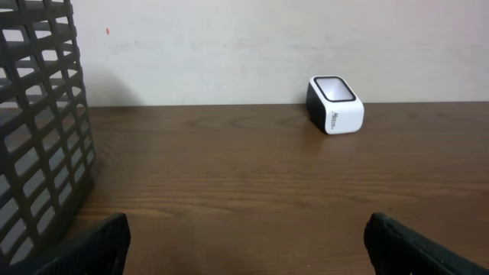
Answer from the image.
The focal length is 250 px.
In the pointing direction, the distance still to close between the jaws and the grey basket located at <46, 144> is 5.4 in.
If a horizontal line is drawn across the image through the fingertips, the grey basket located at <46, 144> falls above it.
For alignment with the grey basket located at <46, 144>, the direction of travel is left.
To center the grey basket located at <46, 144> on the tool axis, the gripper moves 7.5 in left and 1.5 in down.
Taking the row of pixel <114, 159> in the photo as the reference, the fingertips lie below it.
